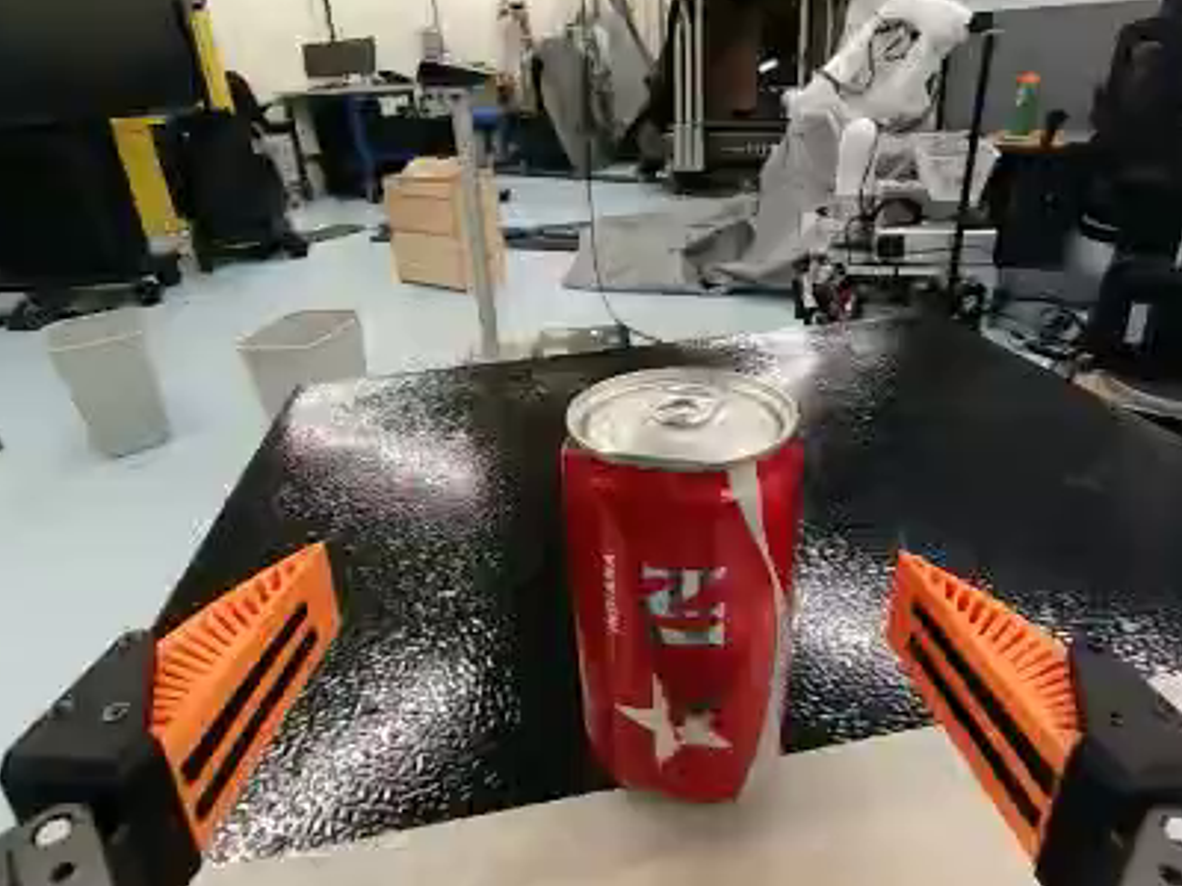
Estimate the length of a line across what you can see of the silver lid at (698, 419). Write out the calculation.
Actual size ≈ 5.1 cm
Opposite edges: (568, 419), (796, 419)
Size in the image = 796 - 568 = 228 px
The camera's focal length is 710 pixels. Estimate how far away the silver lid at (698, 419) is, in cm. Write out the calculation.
Distance from the camera = focal length × actual size / size in the image = 710 × 5.1 / 228 = 15.9 cm
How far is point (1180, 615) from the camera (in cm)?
24.0
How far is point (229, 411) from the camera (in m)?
2.426
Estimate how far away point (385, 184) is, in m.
3.350
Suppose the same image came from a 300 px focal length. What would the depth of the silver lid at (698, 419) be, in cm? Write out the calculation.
Distance from the camera = focal length × actual size / size in the image = 300 × 5.1 / 228 = 6.7 cm
